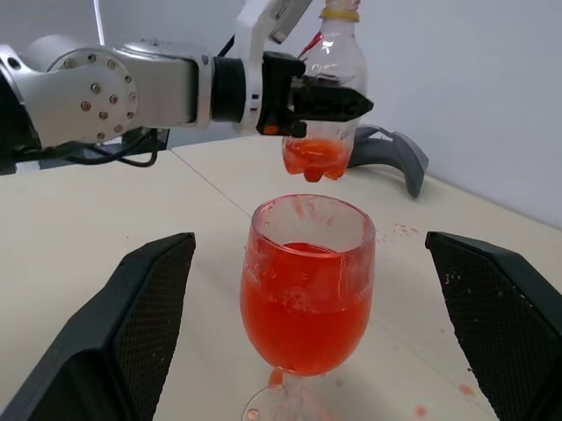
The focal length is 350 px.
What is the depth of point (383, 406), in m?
0.26
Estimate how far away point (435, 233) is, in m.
0.10
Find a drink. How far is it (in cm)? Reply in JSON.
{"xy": [306, 320], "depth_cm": 15.3}
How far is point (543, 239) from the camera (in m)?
0.50
